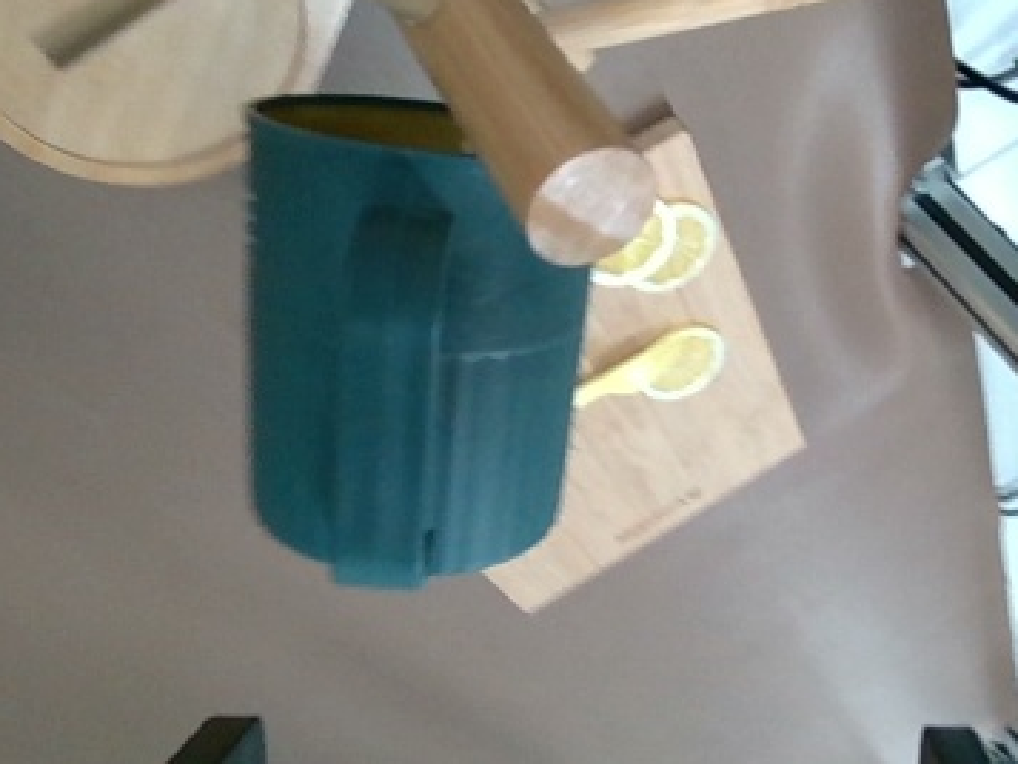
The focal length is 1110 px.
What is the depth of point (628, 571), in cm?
85.8
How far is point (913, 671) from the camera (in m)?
1.32
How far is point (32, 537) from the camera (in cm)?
56.3
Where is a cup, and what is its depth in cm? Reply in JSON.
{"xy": [412, 329], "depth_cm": 20.0}
